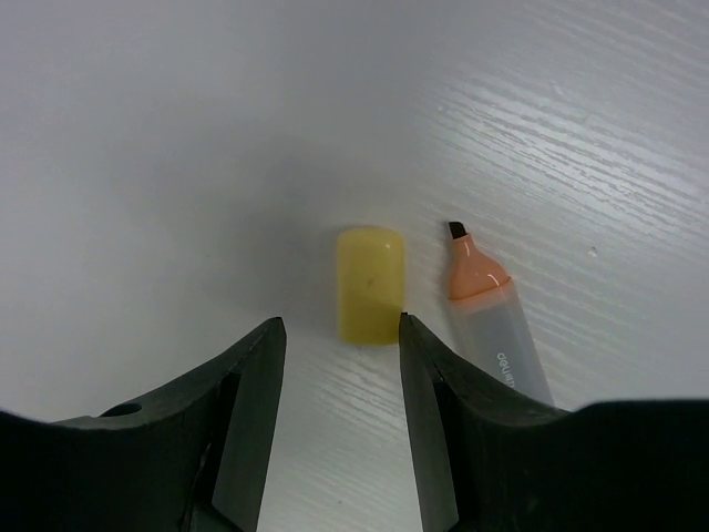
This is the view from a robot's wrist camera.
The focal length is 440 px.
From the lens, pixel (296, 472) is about 18.6 cm away.
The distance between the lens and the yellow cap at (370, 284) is 15.2 cm.
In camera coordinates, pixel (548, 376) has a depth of 16.8 cm.
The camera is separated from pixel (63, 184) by 16.8 cm.
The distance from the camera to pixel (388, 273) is 15.3 cm.
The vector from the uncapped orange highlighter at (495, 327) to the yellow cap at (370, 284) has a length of 4.9 cm.
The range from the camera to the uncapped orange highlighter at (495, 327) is 15.9 cm.
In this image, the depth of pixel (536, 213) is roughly 15.6 cm.
